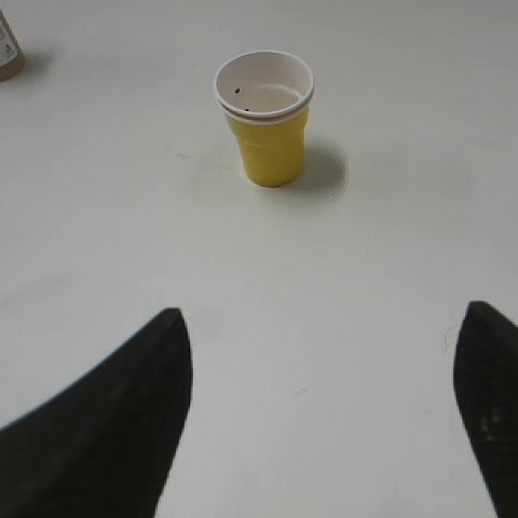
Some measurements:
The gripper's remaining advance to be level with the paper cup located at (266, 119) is 26 cm.
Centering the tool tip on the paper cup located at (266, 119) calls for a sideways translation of 3 cm to the left.
